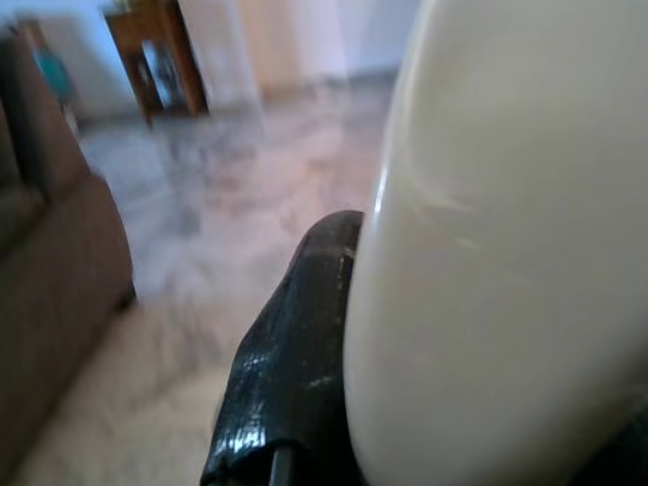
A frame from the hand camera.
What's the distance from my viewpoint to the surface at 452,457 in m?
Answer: 0.069 m.
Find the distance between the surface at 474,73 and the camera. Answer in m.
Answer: 0.067 m.
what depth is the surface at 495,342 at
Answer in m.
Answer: 0.067 m.
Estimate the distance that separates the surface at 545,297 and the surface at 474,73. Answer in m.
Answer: 0.032 m.
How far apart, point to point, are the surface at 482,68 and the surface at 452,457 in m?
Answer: 0.054 m.
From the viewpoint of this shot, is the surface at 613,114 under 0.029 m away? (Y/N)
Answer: N.
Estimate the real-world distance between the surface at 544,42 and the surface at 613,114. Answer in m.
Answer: 0.013 m.
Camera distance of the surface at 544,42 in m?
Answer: 0.062 m.
